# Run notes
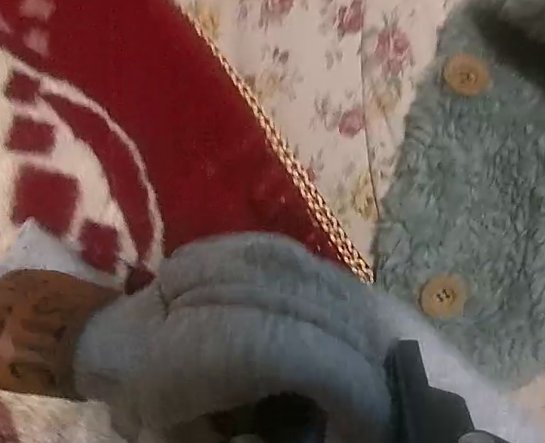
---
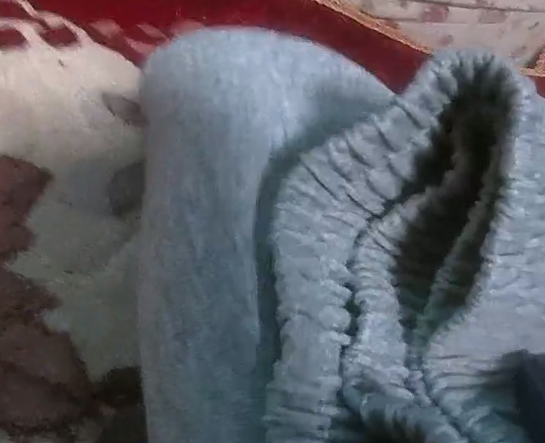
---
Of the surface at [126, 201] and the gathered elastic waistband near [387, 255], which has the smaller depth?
The gathered elastic waistband near [387, 255].
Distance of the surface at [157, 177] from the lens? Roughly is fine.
105 mm.
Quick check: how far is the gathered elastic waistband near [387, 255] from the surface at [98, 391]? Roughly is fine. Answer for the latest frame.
110 mm.
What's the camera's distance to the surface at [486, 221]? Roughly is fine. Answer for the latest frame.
81 mm.
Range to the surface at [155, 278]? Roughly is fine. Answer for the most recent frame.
93 mm.
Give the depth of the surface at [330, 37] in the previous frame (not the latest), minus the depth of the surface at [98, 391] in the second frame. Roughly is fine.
129 mm.
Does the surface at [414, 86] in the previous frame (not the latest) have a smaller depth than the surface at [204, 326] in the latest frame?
Nope.
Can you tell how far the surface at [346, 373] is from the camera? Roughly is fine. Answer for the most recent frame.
80 mm.
